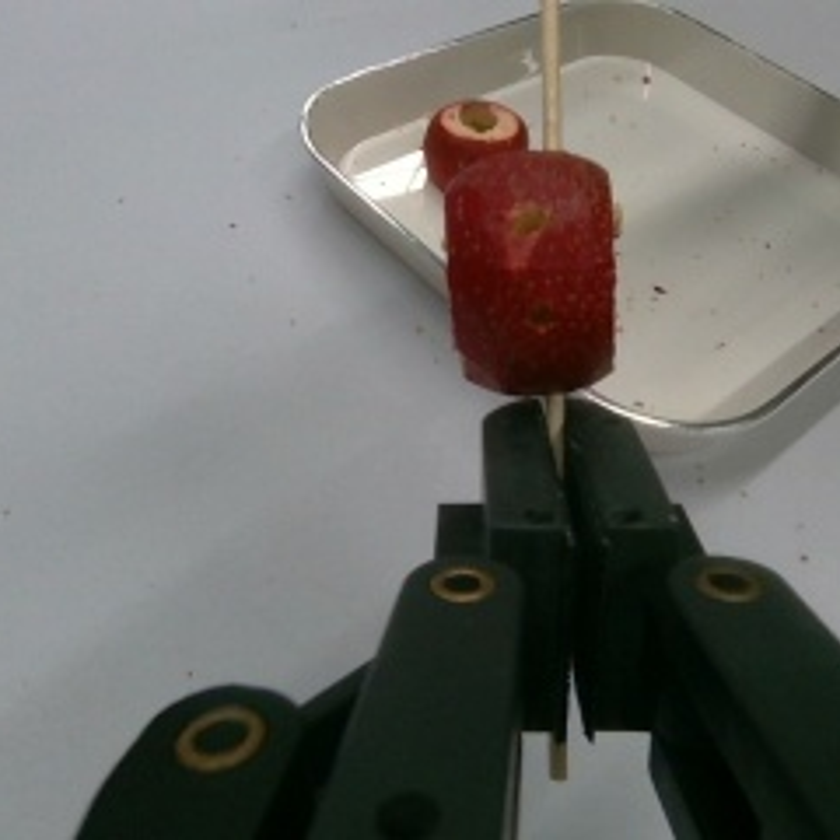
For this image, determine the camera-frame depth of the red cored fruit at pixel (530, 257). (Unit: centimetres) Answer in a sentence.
Seen from the camera, the red cored fruit at pixel (530, 257) lies at a depth of 7.3 centimetres.
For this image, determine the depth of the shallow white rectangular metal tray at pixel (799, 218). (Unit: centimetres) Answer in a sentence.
Seen from the camera, the shallow white rectangular metal tray at pixel (799, 218) lies at a depth of 22.3 centimetres.
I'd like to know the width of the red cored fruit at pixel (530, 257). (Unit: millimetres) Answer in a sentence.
The real-world width of the red cored fruit at pixel (530, 257) is close to 17 millimetres.
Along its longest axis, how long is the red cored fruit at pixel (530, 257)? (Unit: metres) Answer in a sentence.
Tip to tip, the red cored fruit at pixel (530, 257) measures about 0.025 metres.
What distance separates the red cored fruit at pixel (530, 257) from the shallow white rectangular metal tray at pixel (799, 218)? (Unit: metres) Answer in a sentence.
The 3D distance between the red cored fruit at pixel (530, 257) and the shallow white rectangular metal tray at pixel (799, 218) comes to 0.181 metres.
